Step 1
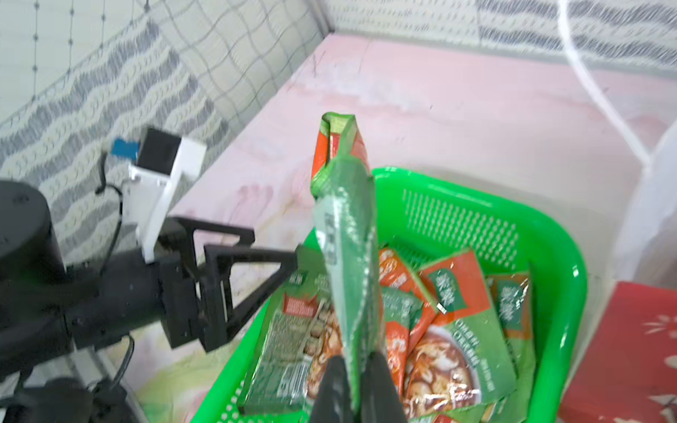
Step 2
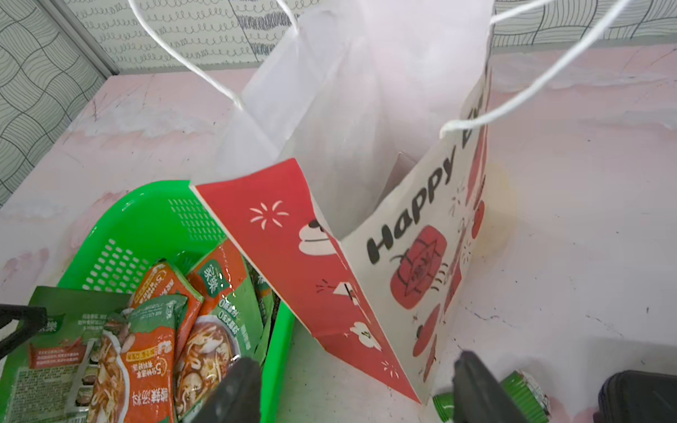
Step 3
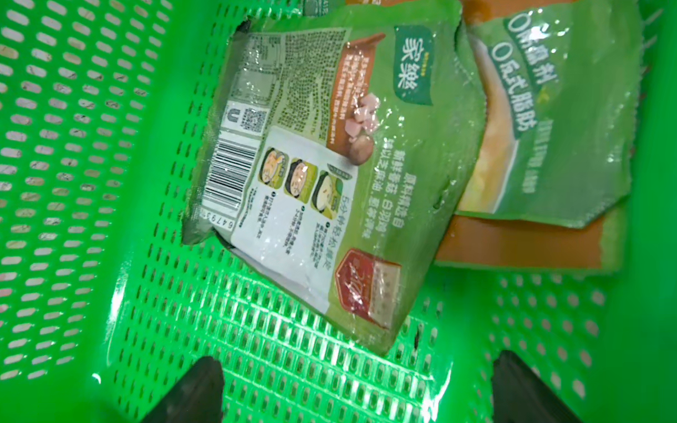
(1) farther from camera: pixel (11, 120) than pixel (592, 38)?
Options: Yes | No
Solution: Yes
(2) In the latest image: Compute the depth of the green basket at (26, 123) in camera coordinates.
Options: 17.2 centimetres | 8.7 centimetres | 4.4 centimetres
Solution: 17.2 centimetres
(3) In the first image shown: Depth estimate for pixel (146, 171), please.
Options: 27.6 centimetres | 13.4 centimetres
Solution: 27.6 centimetres
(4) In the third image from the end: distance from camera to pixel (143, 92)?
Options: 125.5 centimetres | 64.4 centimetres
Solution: 64.4 centimetres
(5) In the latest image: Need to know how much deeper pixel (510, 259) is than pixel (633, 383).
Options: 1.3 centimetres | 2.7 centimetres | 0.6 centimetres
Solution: 2.7 centimetres
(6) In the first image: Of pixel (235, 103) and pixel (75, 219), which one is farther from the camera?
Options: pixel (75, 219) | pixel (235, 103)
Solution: pixel (235, 103)
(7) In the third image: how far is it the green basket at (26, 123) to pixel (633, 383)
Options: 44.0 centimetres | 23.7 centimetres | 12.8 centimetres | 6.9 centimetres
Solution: 23.7 centimetres
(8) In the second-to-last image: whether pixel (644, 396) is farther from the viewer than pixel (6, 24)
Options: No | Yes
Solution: No
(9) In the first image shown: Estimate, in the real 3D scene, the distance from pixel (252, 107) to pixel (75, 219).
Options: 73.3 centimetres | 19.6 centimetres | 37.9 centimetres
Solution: 37.9 centimetres
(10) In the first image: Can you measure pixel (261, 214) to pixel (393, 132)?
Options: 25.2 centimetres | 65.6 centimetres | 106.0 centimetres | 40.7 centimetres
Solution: 25.2 centimetres
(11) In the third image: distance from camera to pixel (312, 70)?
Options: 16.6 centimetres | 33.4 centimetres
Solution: 16.6 centimetres
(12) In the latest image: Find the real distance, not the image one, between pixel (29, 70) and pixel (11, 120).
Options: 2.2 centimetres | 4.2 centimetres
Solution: 2.2 centimetres
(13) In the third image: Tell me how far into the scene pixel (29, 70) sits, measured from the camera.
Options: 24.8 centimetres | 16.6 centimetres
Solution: 16.6 centimetres
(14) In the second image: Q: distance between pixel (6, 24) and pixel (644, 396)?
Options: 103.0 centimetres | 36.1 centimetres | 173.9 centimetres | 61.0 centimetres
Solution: 103.0 centimetres
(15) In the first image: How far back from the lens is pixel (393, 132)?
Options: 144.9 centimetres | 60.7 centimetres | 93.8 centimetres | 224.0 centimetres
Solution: 60.7 centimetres
